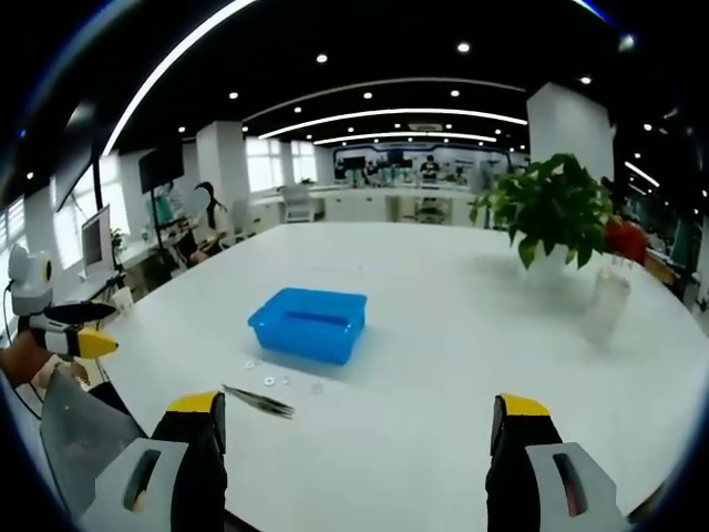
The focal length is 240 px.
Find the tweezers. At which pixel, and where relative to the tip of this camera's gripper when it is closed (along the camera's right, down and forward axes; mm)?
(257, 402), offset (-135, 93, 134)

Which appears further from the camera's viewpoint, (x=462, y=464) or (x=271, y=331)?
(x=271, y=331)

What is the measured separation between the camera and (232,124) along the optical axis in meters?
3.25

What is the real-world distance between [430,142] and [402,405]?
6087 mm

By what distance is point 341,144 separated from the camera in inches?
215.45

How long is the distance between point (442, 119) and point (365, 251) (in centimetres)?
547.1

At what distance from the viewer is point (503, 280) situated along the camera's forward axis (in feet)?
1.68

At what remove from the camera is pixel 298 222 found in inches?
124.66

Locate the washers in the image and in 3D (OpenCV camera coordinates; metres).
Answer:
(268, 380), at (-0.125, 0.136, 0.296)

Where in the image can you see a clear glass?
(604, 305)

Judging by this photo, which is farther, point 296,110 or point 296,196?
point 296,110

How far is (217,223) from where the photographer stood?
1.97 meters

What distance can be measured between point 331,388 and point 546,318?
1.410ft

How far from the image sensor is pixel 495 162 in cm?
437.9

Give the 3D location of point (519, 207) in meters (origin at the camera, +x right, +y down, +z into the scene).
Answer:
(0.319, -0.151, 0.366)

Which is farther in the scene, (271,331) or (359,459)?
(271,331)

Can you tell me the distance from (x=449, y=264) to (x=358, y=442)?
0.54 m

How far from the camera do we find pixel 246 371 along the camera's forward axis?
310 millimetres

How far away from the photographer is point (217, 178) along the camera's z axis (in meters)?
3.45

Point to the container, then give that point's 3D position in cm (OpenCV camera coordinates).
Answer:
[311, 321], at (-8.3, 6.8, 41.7)

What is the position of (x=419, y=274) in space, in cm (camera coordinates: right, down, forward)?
(15.6, -2.5, 57.7)
